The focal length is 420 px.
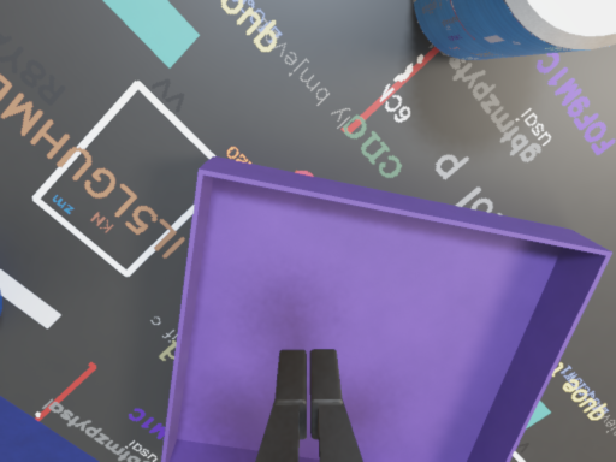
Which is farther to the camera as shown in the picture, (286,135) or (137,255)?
(137,255)

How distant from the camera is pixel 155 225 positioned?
280mm

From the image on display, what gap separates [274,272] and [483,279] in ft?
0.475

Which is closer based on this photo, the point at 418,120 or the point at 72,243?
the point at 418,120

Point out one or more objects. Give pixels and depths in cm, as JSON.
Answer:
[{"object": "tray", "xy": [375, 296], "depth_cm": 29.8}]

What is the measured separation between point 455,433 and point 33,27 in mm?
404

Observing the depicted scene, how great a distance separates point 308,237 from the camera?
282 millimetres

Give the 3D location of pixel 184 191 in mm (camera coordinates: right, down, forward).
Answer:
(-79, -25, 272)

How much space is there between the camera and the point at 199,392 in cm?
32.3

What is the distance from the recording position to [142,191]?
0.891 ft

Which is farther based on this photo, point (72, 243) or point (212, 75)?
point (72, 243)

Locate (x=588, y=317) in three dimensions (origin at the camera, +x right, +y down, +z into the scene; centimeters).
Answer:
(20.6, 6.3, 31.1)

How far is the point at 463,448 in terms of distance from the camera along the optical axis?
0.348 m

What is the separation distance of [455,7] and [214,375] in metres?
0.279

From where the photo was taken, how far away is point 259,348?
1.019 ft

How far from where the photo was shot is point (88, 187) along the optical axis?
0.270 meters

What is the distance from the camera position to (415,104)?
0.257 m

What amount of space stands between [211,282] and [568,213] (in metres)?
0.245
